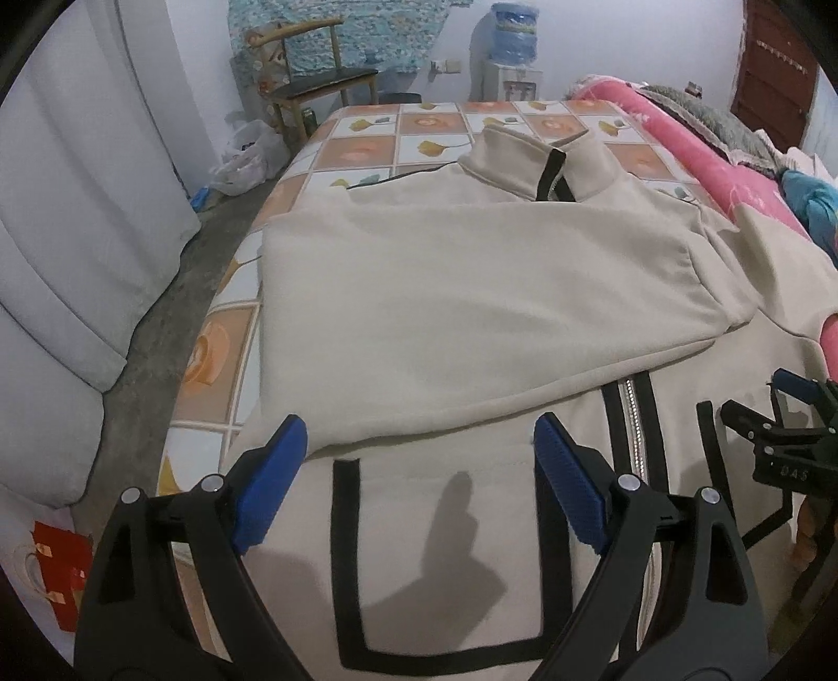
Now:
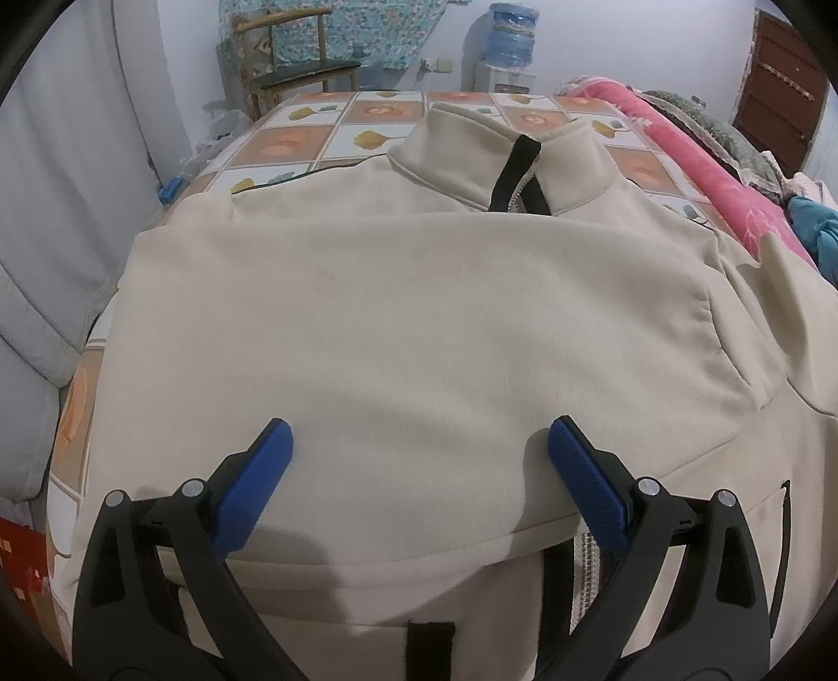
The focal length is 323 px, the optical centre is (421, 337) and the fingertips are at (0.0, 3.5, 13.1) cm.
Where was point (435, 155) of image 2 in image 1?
[496, 163]
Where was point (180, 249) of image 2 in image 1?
[326, 226]
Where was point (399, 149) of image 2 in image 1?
[468, 158]
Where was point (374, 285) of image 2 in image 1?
[480, 246]
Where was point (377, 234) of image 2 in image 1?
[471, 216]
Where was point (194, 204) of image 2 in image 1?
[316, 194]
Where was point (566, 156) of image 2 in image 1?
[583, 159]
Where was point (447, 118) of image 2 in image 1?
[499, 136]
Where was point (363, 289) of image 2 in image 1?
[473, 249]
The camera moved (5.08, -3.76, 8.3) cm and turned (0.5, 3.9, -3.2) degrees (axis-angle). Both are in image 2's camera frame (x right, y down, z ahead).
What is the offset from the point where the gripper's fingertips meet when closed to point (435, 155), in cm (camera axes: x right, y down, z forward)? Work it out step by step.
Same point in image 1: (496, 163)
Lens distortion: too large to triangulate
Estimated depth: about 18.3 cm
Right of the camera: about 0.9 cm
Down from the camera: about -11.6 cm
From the fingertips = (right, down, depth) - fingertips = (0.9, -11.6, 18.3) - (0.0, 3.5, 13.1) = (0.9, -15.1, 5.2) cm
If I closed now, would that point be between the fingertips? no
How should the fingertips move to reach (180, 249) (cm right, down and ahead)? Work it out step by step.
Same point in image 1: (326, 226)
Lens distortion: too large to triangulate
Estimated depth: about 14.0 cm
Right of the camera: about -13.6 cm
Down from the camera: about -4.9 cm
From the fingertips = (right, down, depth) - fingertips = (-13.6, -4.9, 14.0) - (0.0, 3.5, 13.1) = (-13.6, -8.4, 0.9) cm
If I closed now, would that point be between the fingertips? no
